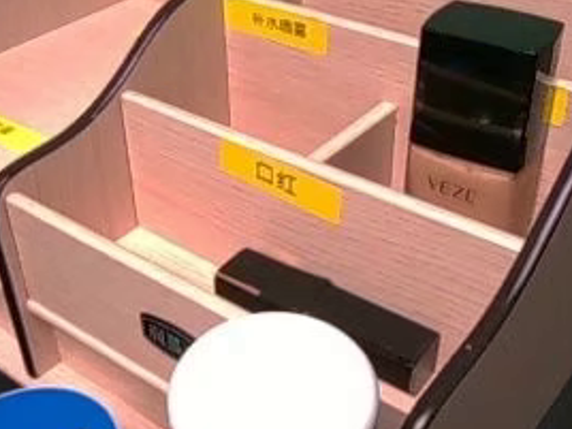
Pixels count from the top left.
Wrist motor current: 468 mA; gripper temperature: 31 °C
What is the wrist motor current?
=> The wrist motor current is 468 mA.
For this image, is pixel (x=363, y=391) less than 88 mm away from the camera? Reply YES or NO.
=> NO.
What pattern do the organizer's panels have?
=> Wood grain
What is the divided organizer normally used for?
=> Storing small items such as cosmetics
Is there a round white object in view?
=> Yes, at the bottom
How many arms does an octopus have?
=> Eight
